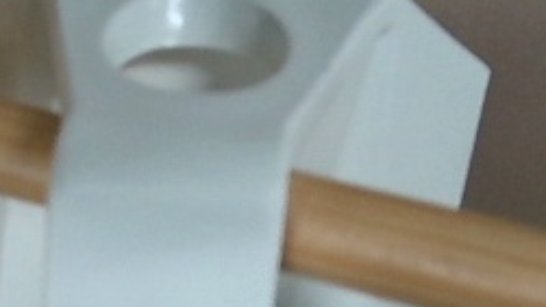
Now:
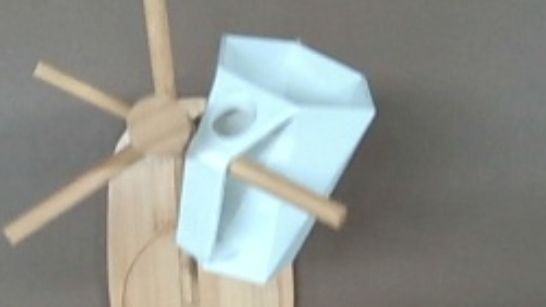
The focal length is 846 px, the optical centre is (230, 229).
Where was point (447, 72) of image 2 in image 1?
out of view
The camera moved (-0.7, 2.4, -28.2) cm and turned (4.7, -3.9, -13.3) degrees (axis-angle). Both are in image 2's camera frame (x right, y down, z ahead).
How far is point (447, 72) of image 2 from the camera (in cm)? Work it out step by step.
Same point in image 1: out of view, so can't triangulate
Depth by eye ≈ 62.5 cm
